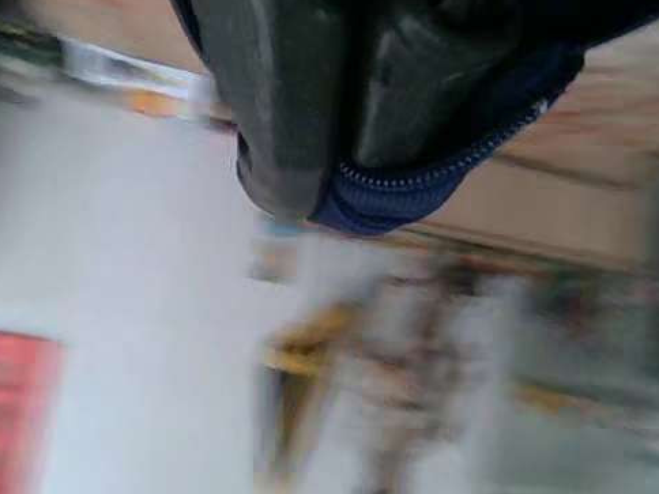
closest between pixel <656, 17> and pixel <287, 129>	pixel <287, 129>
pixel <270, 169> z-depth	72 mm
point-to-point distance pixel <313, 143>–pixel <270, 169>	9 mm
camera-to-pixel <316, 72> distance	58 mm
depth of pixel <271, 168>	72 mm
